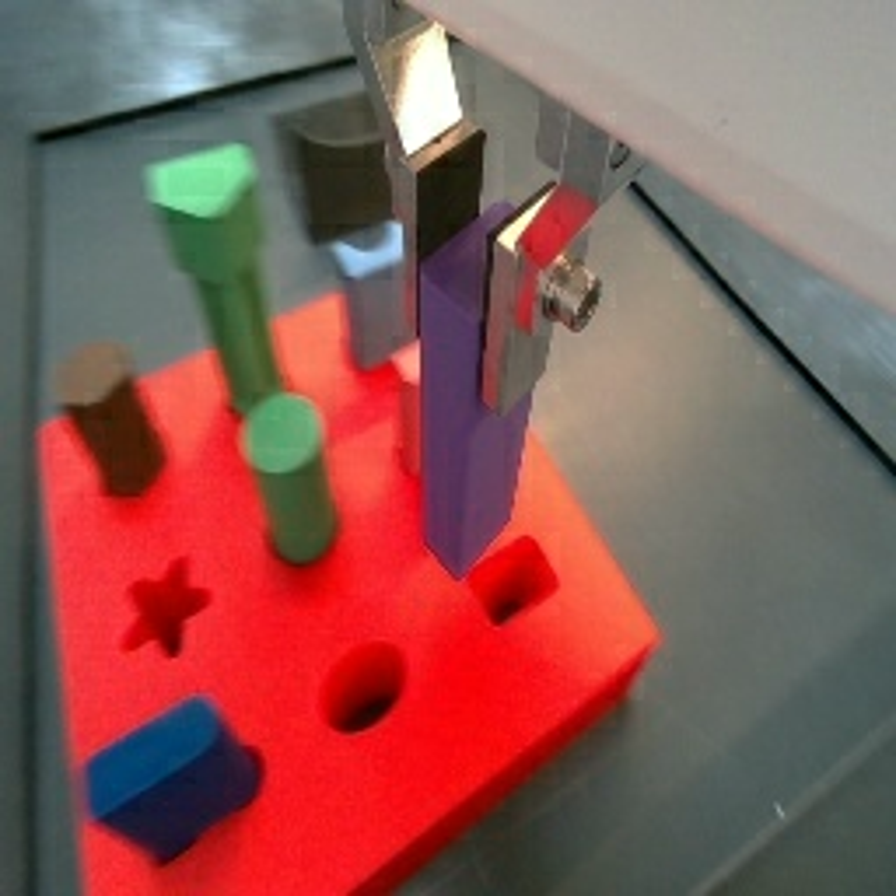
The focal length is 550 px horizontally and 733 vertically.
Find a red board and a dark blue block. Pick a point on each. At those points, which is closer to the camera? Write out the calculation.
Red board: pixel (488, 677), depth ~ 23.0 cm
Dark blue block: pixel (176, 775), depth ~ 16.5 cm
Depths: 16.5 < 23.0
Closer: dark blue block
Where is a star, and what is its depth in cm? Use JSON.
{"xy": [162, 603], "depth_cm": 25.0}
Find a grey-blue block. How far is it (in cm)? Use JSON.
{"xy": [369, 264], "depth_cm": 27.9}
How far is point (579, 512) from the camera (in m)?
0.269
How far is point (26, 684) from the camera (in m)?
0.271
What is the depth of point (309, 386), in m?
0.307
